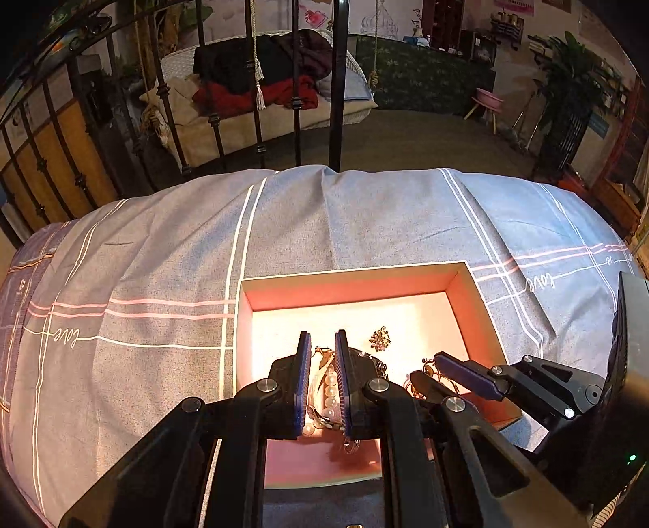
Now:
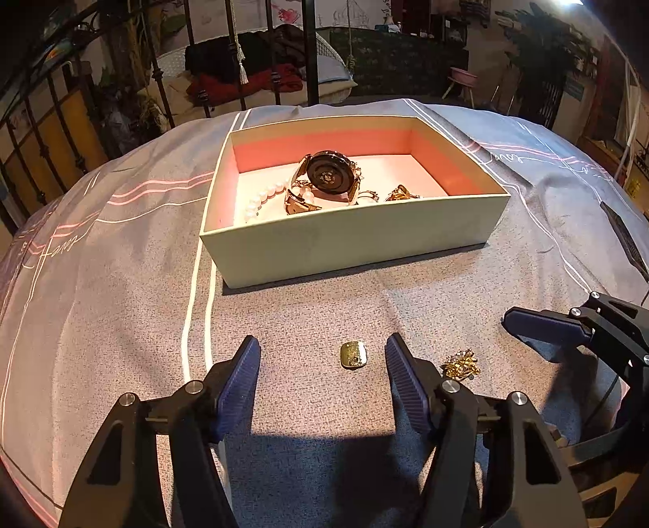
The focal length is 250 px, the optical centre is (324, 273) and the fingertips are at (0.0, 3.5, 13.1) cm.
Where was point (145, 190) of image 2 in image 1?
[146, 311]
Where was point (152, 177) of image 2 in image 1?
[152, 292]
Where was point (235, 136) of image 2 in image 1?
[249, 283]
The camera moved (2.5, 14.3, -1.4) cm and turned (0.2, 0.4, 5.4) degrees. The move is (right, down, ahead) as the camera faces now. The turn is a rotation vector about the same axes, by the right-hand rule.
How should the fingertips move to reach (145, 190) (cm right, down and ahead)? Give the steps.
Match in image 1: (146, 311)
Lens distortion: too large to triangulate
Estimated depth ~ 21.3 cm
Right of the camera ~ -19.8 cm
Down from the camera ~ -9.3 cm
Offset = (right, down, depth) - fingertips = (-19.8, -9.3, 21.3) - (0.0, 3.5, 13.1) = (-19.8, -12.8, 8.2) cm
Would the fingertips close on that exact spot? no
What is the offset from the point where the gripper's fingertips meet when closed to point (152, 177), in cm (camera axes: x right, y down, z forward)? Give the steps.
Match in image 1: (152, 292)
Lens distortion: too large to triangulate
Estimated depth ~ 22.0 cm
Right of the camera ~ -19.6 cm
Down from the camera ~ -11.0 cm
Offset = (right, down, depth) - fingertips = (-19.6, -11.0, 22.0) - (0.0, 3.5, 13.1) = (-19.6, -14.5, 8.9) cm
Would the fingertips close on that exact spot? no
